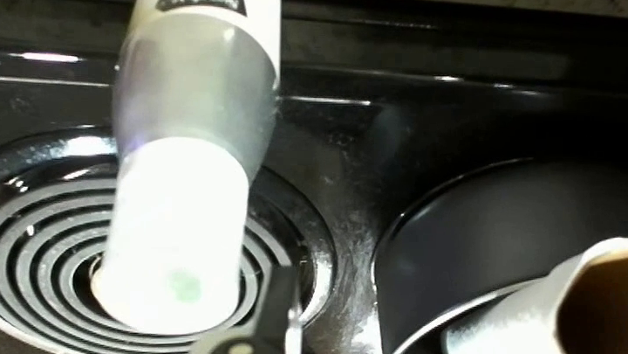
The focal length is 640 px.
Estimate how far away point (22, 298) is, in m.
0.398
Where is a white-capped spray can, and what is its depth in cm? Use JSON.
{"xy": [196, 88], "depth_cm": 18.6}
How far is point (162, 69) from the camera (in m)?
0.190
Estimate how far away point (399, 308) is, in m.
0.341
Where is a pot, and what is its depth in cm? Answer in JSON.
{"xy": [494, 219], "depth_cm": 32.3}
